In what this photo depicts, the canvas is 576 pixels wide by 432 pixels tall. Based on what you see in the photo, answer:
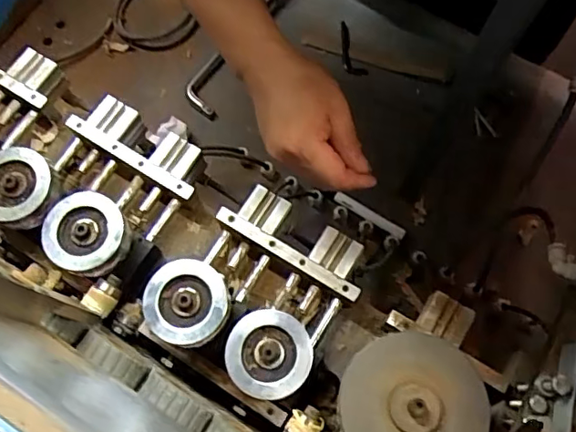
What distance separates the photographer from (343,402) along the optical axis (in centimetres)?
45.6

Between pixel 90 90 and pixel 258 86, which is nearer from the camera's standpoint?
pixel 258 86

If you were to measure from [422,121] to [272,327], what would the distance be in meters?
0.459

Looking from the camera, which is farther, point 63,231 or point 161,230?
point 161,230

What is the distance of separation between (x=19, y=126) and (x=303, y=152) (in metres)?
0.354

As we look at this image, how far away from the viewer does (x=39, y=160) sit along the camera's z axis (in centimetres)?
52.2

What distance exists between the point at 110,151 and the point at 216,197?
12.6 cm

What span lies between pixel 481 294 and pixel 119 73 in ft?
1.991

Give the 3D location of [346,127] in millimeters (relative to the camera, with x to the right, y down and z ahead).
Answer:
(50, -76, 473)

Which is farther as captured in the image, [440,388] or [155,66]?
[155,66]

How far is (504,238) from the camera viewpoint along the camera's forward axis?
72.3 centimetres

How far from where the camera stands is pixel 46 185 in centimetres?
51.6

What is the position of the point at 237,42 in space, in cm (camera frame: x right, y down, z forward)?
(-4.3, -14.8, 47.0)

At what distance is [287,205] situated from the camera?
57.2 cm

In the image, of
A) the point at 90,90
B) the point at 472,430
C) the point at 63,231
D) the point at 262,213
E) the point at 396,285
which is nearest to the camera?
the point at 472,430

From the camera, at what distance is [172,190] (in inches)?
22.69

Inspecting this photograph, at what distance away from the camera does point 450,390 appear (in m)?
0.451

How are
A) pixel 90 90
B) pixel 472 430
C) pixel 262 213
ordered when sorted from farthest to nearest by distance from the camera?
pixel 90 90 > pixel 262 213 > pixel 472 430

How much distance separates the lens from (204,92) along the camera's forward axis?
31.95 inches

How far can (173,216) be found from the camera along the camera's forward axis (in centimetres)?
58.8

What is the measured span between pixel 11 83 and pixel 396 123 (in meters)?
0.508

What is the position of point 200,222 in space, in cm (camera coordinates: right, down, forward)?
(-9.6, 0.7, 60.2)

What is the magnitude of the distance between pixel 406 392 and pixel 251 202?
0.239 metres
